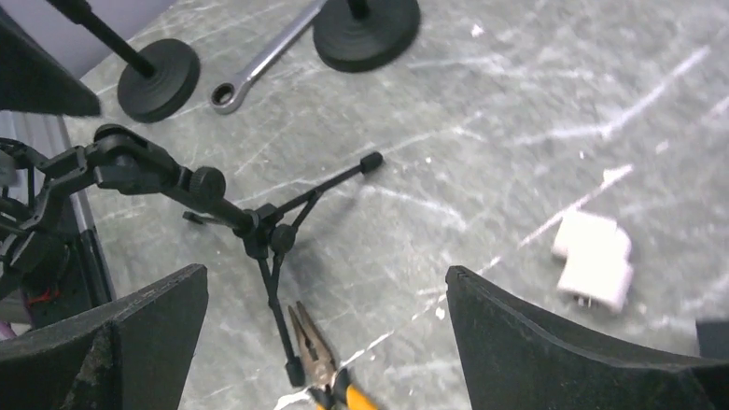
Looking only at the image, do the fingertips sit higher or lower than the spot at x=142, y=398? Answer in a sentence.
In the image, the fingertips appear higher than the spot at x=142, y=398.

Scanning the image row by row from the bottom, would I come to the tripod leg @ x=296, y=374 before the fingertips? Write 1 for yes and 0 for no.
1.

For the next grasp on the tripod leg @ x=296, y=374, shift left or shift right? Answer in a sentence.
Relative to my fingers, the tripod leg @ x=296, y=374 is on my left.

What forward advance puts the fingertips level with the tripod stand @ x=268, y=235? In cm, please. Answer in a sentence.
The tripod stand @ x=268, y=235 lies ahead of the gripper tips, along the gripper axis, by 10.4 cm.

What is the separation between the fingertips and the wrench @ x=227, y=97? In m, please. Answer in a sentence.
The wrench @ x=227, y=97 sits 0.352 m from the gripper's fingertips.

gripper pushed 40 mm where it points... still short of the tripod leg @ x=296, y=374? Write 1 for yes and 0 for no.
0

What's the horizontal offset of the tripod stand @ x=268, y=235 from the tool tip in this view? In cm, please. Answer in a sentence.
The left/right gap between the gripper fingers and the tripod stand @ x=268, y=235 measures 4.8 cm to the left.

